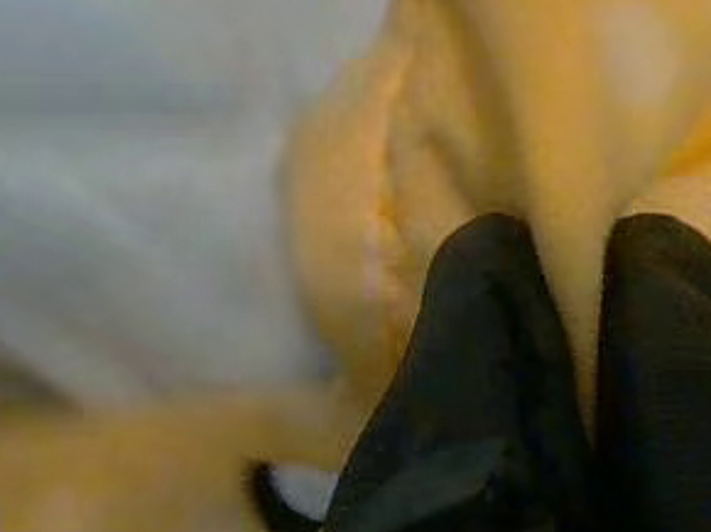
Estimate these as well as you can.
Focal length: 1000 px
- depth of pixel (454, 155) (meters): 0.105
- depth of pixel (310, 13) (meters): 0.138
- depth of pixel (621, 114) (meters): 0.093
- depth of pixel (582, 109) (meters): 0.092
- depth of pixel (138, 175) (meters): 0.158
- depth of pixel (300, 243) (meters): 0.134
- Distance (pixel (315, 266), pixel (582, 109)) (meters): 0.051
